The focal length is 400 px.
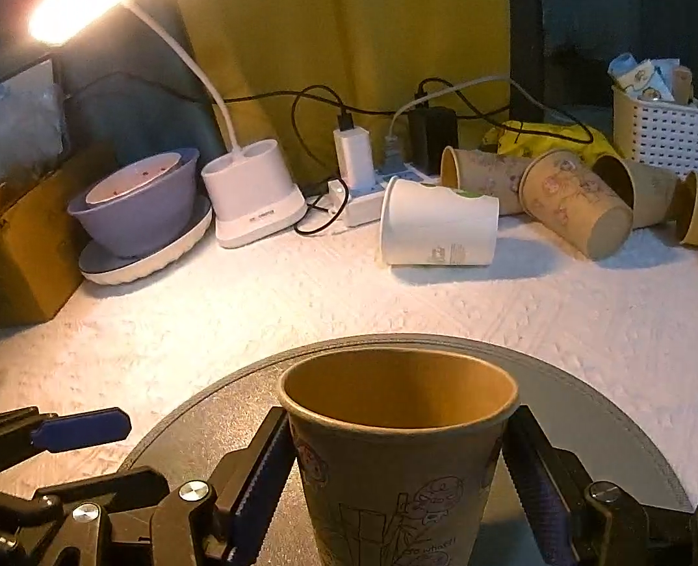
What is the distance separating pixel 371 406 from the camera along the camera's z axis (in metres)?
0.138

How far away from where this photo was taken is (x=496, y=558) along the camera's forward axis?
12.9cm

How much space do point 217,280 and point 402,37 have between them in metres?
0.298

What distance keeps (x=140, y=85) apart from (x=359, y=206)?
1.089ft

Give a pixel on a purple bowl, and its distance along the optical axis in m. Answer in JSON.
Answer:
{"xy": [141, 201], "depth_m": 0.353}

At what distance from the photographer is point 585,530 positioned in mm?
58

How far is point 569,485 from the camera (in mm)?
70

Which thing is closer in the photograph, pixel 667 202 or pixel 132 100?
pixel 667 202

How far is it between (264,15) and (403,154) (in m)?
0.217

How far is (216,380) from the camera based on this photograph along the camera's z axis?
0.822 feet

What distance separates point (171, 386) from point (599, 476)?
266mm

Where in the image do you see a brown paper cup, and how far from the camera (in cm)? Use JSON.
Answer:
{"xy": [398, 487], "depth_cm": 8.3}

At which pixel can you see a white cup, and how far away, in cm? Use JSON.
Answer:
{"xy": [437, 224], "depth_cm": 27.5}

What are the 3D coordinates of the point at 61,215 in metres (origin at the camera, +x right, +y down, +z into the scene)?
(-0.344, -0.085, 0.381)

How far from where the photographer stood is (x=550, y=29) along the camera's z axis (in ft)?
1.297

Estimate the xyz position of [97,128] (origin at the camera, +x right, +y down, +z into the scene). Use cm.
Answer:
(-36.4, -22.2, 45.7)

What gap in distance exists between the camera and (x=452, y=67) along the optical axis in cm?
36.3

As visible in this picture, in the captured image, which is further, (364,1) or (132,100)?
(132,100)

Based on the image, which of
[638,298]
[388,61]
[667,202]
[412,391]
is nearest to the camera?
[412,391]

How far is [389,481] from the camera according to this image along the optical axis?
0.083m
